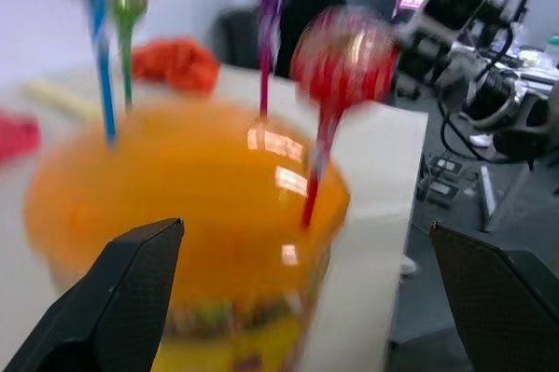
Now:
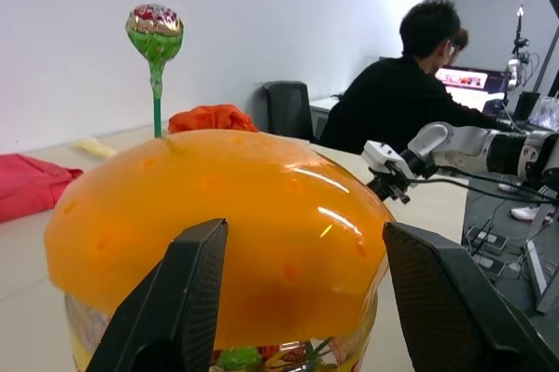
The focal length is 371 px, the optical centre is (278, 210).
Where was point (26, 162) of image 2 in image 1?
out of view
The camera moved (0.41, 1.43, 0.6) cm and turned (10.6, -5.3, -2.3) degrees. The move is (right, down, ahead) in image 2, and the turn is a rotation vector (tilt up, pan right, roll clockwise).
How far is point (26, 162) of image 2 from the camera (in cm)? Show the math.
In image 1: out of view, so can't triangulate
Depth ≈ 60.8 cm
